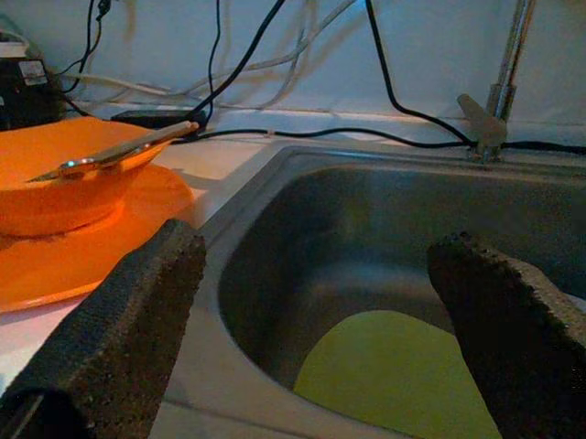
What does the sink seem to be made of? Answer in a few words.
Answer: Metal, likely stainless steel
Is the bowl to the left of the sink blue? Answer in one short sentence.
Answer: No, the bowl to the left of the sink is orange.
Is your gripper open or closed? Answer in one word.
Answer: Open
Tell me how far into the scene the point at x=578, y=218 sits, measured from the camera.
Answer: 417 millimetres
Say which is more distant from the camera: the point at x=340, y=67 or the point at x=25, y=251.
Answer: The point at x=340, y=67
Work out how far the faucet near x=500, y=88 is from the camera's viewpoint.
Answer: 429 millimetres
